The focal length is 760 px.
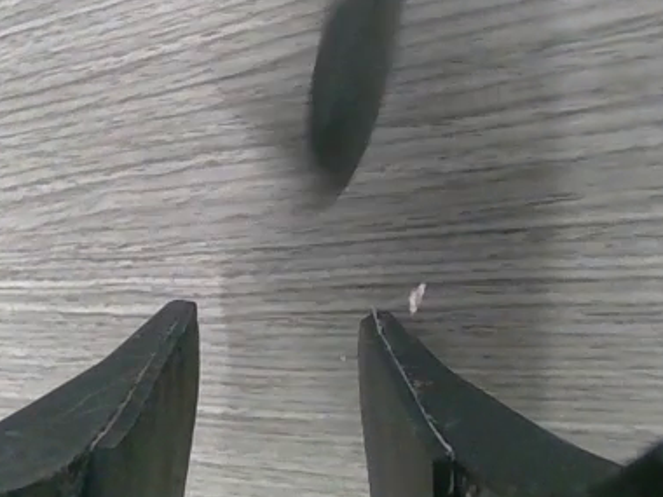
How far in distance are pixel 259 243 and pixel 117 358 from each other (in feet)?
0.184

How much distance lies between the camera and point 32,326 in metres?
0.193

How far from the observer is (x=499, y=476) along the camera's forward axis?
0.070 metres

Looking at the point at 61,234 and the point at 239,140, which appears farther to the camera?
the point at 61,234

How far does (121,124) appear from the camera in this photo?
0.574ft

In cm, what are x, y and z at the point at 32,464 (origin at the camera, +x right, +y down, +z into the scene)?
(-2.9, 2.1, 7.2)

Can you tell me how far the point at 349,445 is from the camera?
157mm

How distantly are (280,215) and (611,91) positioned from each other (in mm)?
68

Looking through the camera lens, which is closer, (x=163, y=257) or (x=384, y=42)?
(x=384, y=42)

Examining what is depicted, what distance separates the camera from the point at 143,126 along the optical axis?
0.566ft

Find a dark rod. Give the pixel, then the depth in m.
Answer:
(360, 49), 0.149 m

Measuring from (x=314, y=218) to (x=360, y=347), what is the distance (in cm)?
2.9

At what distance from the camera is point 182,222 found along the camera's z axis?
0.170 metres

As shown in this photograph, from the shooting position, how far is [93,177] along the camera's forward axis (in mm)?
180

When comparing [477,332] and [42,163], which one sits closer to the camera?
[477,332]

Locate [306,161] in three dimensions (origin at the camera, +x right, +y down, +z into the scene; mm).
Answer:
(-5, -18, 156)

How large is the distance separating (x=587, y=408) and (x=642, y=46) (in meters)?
0.064

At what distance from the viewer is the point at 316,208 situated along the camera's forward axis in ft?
0.512
